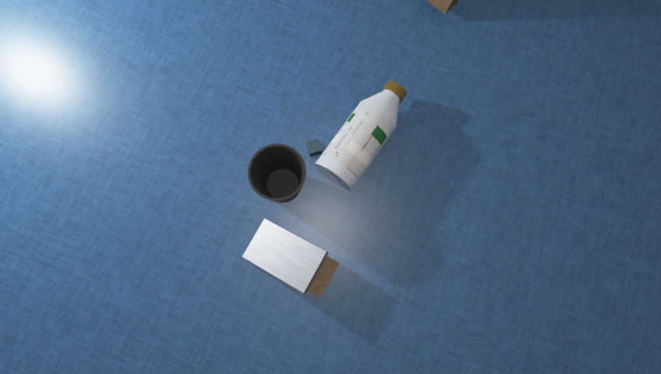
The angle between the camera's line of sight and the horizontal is 79 deg.
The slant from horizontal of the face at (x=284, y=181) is 0 deg.
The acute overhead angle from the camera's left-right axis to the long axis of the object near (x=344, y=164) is 55 deg.
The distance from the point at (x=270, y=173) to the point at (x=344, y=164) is 10.7 cm.
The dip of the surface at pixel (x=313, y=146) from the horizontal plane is 0 deg.
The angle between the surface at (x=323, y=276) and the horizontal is 0 deg.
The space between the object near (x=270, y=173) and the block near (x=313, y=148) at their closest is 2.6 cm.
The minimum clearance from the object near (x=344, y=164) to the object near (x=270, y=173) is 1.9 cm.
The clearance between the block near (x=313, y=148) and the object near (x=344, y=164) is 0.7 cm.
